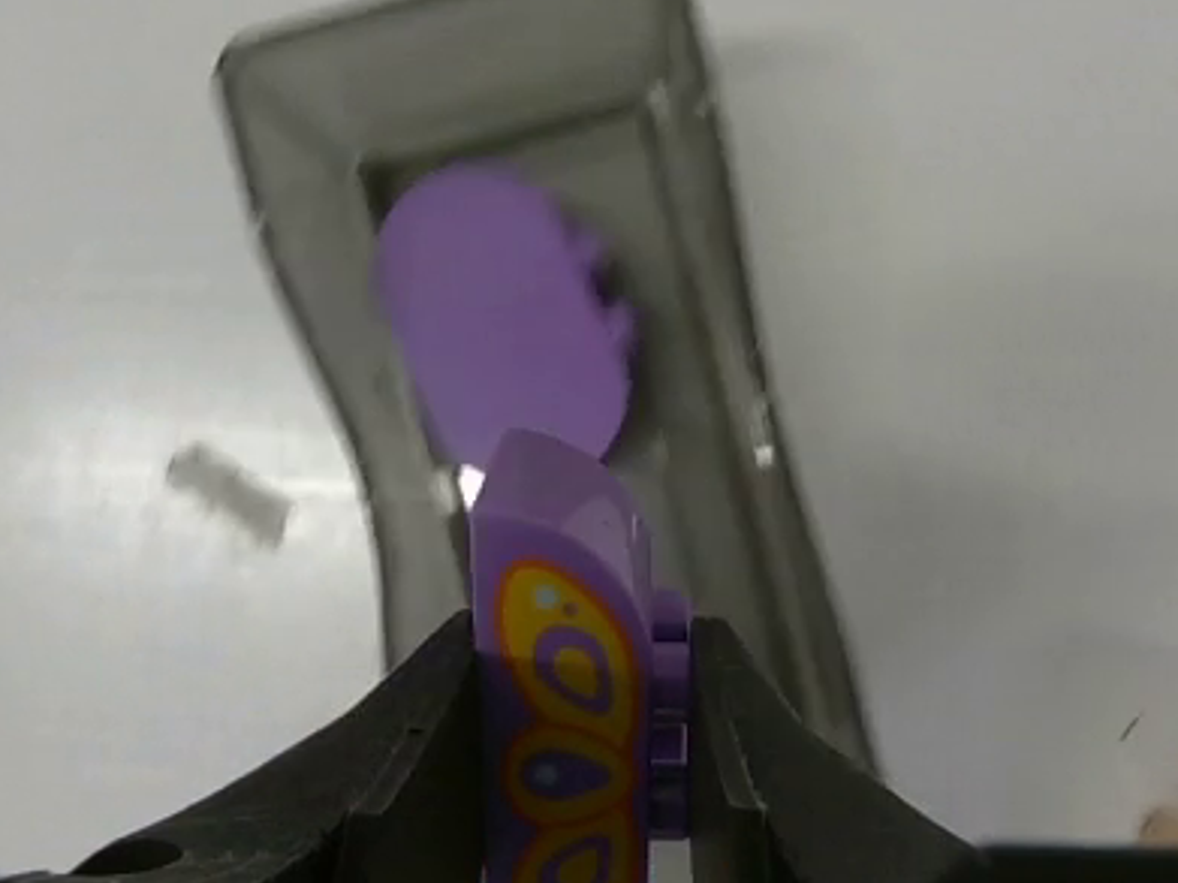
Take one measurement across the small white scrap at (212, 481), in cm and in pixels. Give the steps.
Physical size ≈ 3.1 cm
Opposite edges: (171, 454), (287, 530)
Size in the image = √((287 - 171)² + (530 - 454)²) = 139 px
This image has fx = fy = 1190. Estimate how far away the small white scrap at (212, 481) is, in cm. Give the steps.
Distance from the camera = focal length · physical size / size in the image = 1190 · 3.1 / 139 = 26.5 cm
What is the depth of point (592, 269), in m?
0.219
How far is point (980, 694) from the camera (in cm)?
25.7
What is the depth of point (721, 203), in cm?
25.6
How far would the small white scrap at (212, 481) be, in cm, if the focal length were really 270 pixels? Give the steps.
Distance from the camera = focal length · physical size / size in the image = 270 · 3.1 / 139 = 6.0 cm
